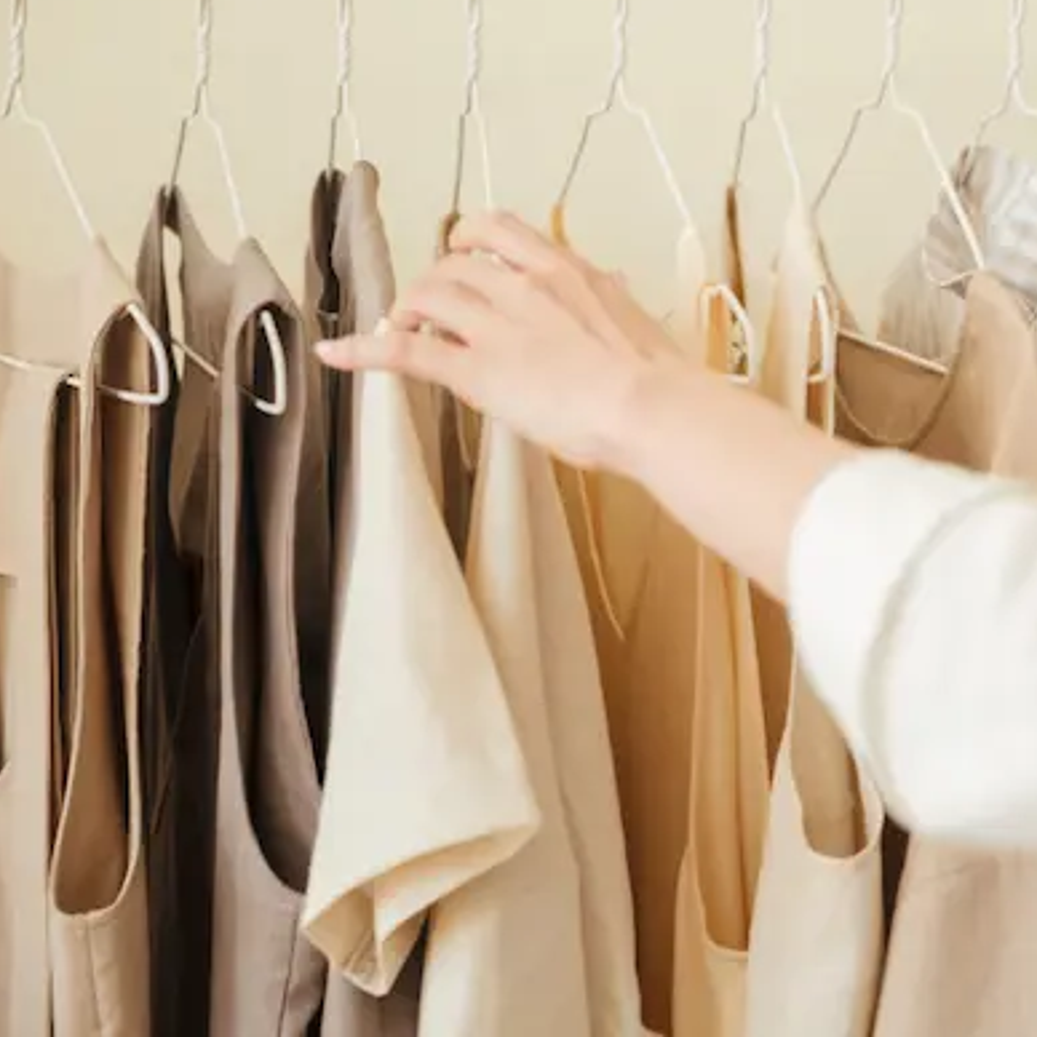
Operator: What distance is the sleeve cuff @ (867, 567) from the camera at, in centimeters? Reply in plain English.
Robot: Measured from the camera, the sleeve cuff @ (867, 567) is 97.9 centimetres away.
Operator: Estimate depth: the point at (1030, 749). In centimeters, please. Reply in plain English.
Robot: The estimated depth of the point at (1030, 749) from the camera is 94.7 centimetres.
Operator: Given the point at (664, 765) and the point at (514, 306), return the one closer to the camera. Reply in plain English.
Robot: The point at (664, 765) and the point at (514, 306) differ in depth, and the closer of them is the point at (514, 306).
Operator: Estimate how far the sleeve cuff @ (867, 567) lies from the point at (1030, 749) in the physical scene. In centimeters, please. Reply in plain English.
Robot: The segment joining the point at (1030, 749) and the sleeve cuff @ (867, 567) has a length of 9.2 centimetres.
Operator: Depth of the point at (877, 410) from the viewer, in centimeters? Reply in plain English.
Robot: Along the camera's viewing axis, the point at (877, 410) is 141.1 centimetres out.
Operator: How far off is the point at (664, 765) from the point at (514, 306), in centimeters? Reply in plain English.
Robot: The direct distance between the point at (514, 306) and the point at (664, 765) works out to 34.1 centimetres.
